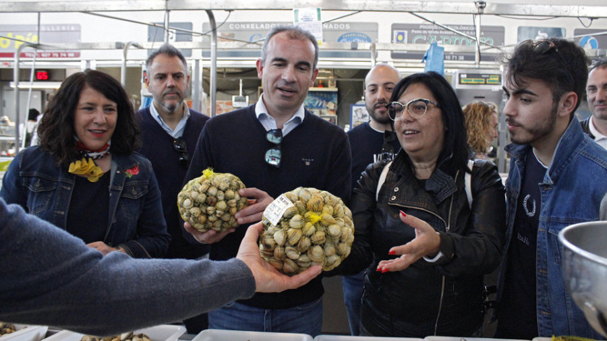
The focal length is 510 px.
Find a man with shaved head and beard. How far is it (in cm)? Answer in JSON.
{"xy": [368, 153], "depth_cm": 207.4}
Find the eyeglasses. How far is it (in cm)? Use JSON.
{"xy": [411, 107], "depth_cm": 136.1}
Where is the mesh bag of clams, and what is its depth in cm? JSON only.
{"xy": [306, 231], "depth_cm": 105.1}
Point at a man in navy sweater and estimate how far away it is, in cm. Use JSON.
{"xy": [273, 172], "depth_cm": 142.5}
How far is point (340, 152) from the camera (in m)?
1.49
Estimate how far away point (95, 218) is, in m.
1.45
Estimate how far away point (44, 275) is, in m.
0.71
